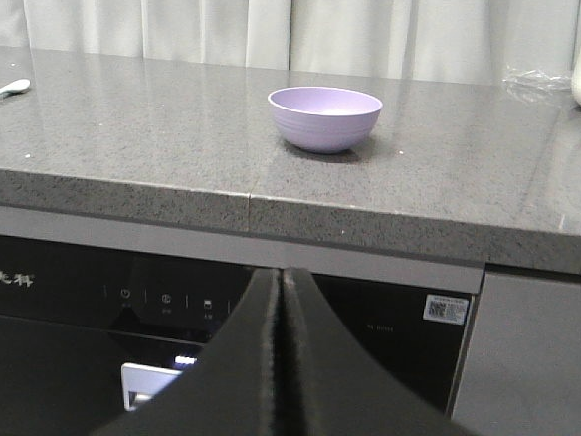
the purple bowl at (321, 119) left-right relation to gripper: right
the purple bowl at (321, 119) ahead of fingertips along the approach axis: 41.1 centimeters
